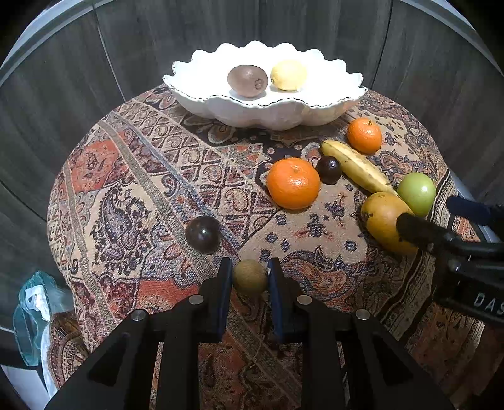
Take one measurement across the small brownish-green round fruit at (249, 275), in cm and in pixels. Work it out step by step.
Actual size ≈ 2.2 cm
Endpoints: (249, 259), (249, 296)
Size in pixels = 296 - 259 = 37 px
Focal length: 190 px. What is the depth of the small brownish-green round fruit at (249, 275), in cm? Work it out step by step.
Depth = focal length * actual size / size in pixels = 190 * 2.2 / 37 = 11.3 cm
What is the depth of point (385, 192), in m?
0.146
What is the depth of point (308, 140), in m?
0.216
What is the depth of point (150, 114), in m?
0.262
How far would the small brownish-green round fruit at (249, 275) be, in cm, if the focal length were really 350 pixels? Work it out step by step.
Depth = focal length * actual size / size in pixels = 350 * 2.2 / 37 = 20.8 cm
